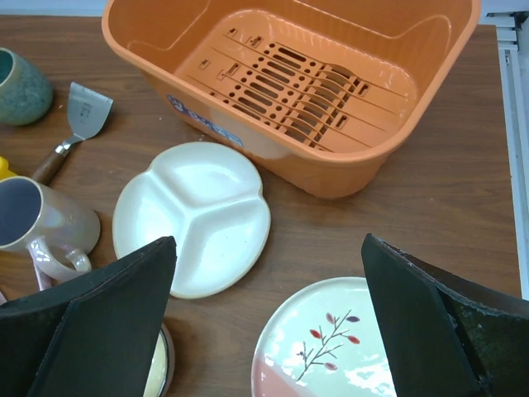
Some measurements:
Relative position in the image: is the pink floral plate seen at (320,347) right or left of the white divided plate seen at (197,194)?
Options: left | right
right

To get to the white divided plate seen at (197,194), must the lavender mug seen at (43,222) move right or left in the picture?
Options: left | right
right

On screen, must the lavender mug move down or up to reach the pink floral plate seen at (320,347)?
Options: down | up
down

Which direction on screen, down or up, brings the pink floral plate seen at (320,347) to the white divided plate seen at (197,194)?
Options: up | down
up

